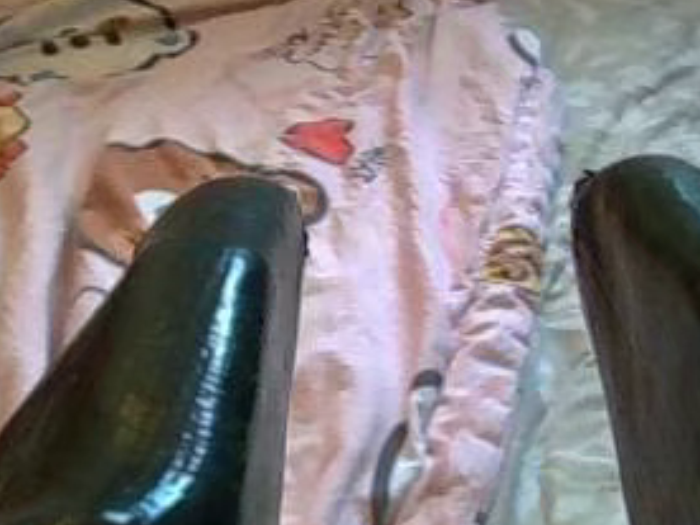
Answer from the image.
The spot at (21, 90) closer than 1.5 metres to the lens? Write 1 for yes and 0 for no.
1
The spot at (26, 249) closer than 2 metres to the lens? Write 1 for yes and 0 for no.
1
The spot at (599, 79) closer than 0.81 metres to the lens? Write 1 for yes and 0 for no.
0
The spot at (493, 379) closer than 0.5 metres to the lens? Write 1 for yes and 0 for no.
0
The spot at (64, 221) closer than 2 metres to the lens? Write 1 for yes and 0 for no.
1
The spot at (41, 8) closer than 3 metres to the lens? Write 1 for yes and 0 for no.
1
